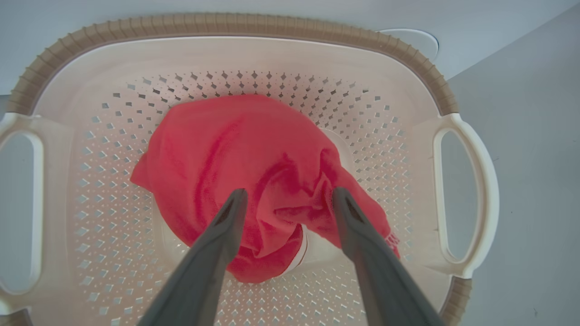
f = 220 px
<question>Quick sanity check: the spot at (331, 31) more than 10 cm out from the camera? True or false?</question>
<answer>true</answer>
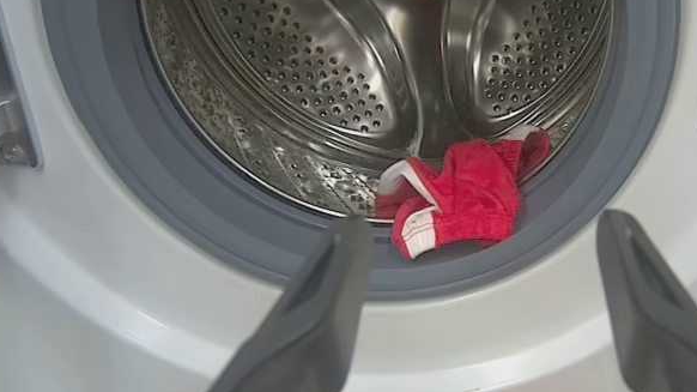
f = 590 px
<question>Quick sanity check: the spot at (73, 113) more than 70 cm out from the camera? True or false?</question>
<answer>false</answer>
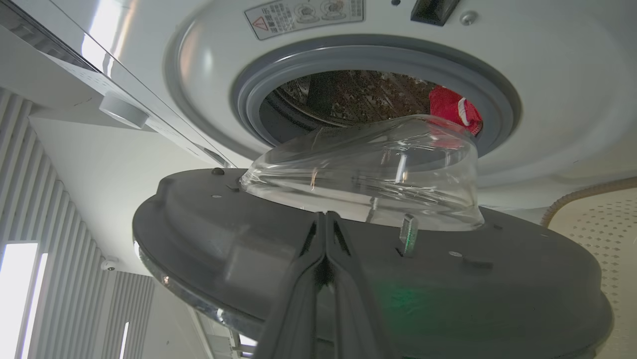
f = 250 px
<question>Quick sanity check: the spot at (212, 133) more than 21 cm out from the camera? True or false?</question>
<answer>true</answer>
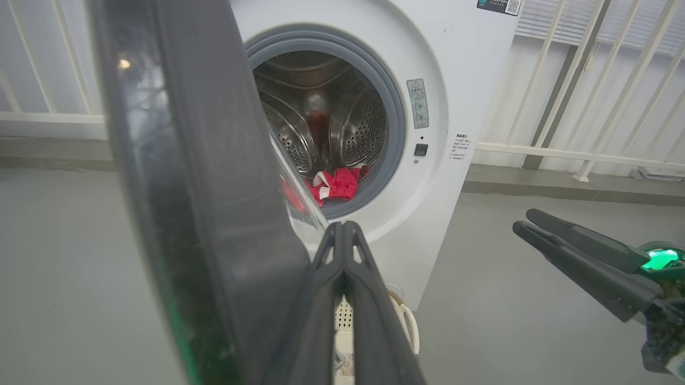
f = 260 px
<question>Quick sanity check: the spot at (304, 89) more than 200 cm out from the camera? True or false?</question>
<answer>false</answer>
